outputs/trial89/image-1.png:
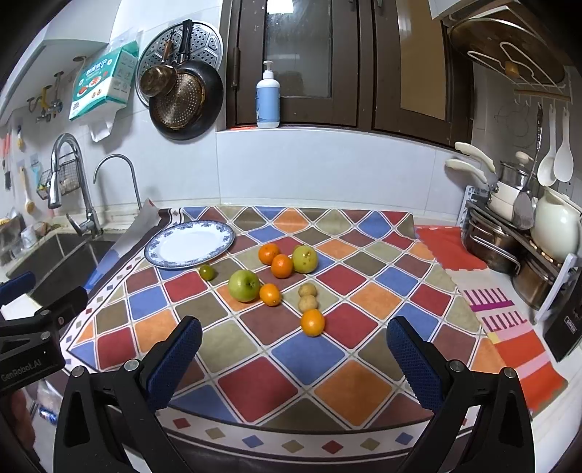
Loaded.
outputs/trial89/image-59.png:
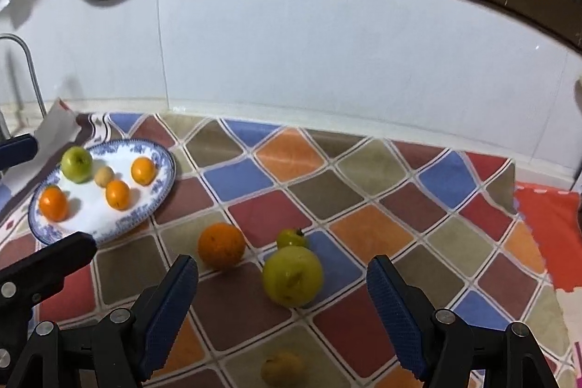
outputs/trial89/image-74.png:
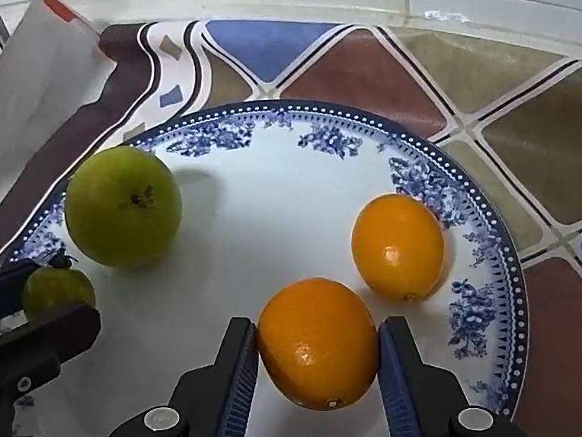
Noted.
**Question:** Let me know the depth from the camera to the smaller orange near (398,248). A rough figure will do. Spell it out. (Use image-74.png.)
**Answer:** fifteen centimetres

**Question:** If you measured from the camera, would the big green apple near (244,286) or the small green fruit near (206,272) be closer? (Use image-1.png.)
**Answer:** the big green apple

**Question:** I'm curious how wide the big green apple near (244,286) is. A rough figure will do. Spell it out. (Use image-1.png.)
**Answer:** five centimetres

